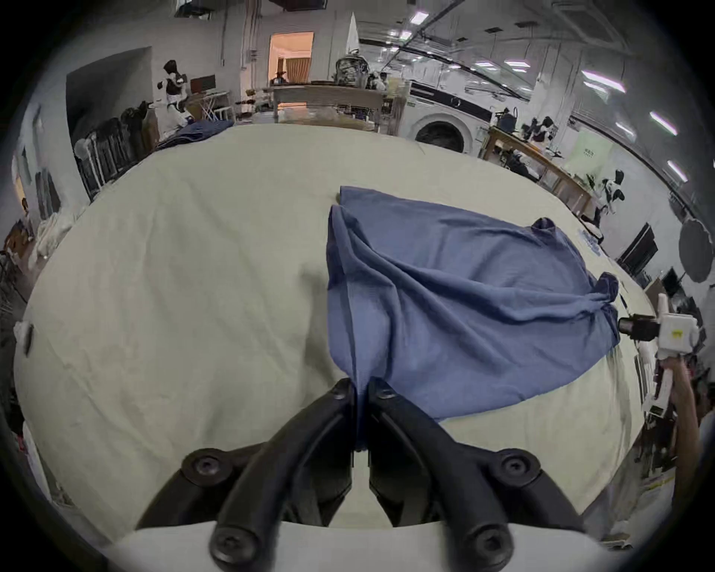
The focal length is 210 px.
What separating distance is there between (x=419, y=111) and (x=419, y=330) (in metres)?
1.39

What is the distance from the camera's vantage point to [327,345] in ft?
0.58

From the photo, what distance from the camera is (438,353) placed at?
166mm

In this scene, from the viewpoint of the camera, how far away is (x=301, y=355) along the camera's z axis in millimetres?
166

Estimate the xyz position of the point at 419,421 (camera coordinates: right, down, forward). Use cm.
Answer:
(2.6, 5.8, 7.7)

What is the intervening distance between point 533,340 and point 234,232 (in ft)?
1.26

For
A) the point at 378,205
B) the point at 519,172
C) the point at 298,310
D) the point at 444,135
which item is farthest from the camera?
the point at 519,172

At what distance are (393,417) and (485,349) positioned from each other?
137 mm

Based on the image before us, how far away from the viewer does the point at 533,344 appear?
0.18 metres

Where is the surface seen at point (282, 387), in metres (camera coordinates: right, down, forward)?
(-0.059, 0.080, 0.149)

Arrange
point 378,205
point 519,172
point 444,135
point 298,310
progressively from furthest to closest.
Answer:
point 519,172 > point 444,135 > point 378,205 > point 298,310

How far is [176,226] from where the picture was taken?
22.2cm

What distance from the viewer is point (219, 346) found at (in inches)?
6.12

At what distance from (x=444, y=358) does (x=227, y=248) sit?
0.26m

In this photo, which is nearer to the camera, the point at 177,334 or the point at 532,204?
the point at 177,334

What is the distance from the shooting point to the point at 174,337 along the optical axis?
0.15 m

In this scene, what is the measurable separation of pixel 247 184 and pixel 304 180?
3.95 inches

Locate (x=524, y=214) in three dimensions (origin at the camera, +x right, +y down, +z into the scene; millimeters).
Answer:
(457, -199, 444)

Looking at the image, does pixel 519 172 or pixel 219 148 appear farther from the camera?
pixel 519 172

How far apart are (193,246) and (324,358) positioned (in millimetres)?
210

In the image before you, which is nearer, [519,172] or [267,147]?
[267,147]

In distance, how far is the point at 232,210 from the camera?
0.26 meters

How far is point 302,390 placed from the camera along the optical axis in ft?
0.49
